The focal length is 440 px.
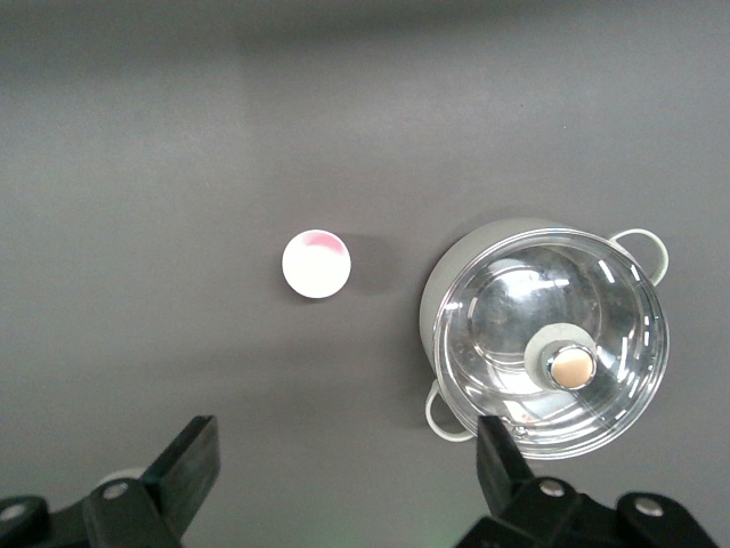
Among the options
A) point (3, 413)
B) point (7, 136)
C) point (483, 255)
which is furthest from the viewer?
point (3, 413)

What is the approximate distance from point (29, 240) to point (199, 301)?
234 millimetres

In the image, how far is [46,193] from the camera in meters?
0.562

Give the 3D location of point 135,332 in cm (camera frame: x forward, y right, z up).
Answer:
(59.4, -31.6, -7.7)

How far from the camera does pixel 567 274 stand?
0.533 meters

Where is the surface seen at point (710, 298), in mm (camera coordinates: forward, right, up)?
(580, 453, -30)

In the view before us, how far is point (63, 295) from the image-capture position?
0.585m

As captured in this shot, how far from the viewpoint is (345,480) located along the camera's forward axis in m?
0.630

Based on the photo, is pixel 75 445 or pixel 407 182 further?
pixel 75 445

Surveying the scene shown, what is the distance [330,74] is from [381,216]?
0.183m

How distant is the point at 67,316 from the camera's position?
0.591 m

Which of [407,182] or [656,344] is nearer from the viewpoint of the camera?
[656,344]

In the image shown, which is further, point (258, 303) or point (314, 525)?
point (314, 525)

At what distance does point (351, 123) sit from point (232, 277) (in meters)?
0.251

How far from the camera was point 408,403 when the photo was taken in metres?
0.610

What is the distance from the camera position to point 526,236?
1.456ft

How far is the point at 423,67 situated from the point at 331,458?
53.3 cm

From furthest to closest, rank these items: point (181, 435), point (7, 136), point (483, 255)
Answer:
point (7, 136) → point (483, 255) → point (181, 435)

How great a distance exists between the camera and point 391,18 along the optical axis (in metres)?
0.524

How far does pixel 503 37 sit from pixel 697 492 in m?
0.681

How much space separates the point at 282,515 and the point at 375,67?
2.057 ft

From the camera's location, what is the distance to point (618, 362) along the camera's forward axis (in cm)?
50.1

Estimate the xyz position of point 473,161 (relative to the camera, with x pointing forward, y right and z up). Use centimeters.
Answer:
(55.3, 13.3, 14.3)
